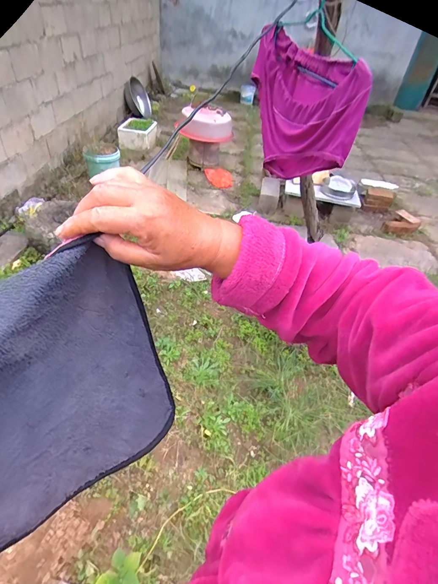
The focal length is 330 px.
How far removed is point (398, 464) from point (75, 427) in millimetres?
290

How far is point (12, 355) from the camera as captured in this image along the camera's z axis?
262 mm

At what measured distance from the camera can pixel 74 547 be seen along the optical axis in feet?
3.488

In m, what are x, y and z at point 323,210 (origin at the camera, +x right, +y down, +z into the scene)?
(0.829, -0.648, 2.614)

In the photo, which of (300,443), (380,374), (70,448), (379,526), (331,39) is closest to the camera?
(379,526)

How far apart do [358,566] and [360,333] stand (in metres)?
0.184

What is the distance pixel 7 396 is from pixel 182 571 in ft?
3.696

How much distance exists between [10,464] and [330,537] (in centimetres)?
25.9

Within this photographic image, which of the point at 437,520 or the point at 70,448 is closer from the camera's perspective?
the point at 437,520

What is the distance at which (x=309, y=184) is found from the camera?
119.4 centimetres

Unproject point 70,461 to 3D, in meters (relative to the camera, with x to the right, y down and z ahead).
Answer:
(-0.148, 0.169, 0.326)

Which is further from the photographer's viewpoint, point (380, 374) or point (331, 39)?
point (331, 39)

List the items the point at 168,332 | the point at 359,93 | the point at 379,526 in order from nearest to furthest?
the point at 379,526
the point at 359,93
the point at 168,332

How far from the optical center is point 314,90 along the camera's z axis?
0.768 meters

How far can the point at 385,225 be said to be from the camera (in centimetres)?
250.5

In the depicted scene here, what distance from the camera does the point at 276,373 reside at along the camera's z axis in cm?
169.8

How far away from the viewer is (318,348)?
1.285 ft

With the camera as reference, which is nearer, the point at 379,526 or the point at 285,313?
the point at 379,526

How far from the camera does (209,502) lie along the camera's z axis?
1.215 meters

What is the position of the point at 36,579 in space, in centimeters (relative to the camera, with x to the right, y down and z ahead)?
(-56.4, 89.3, 101.6)

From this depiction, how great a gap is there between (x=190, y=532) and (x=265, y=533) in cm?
108.7

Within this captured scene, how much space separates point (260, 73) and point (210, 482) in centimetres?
139.8

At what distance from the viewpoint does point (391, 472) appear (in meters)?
0.213
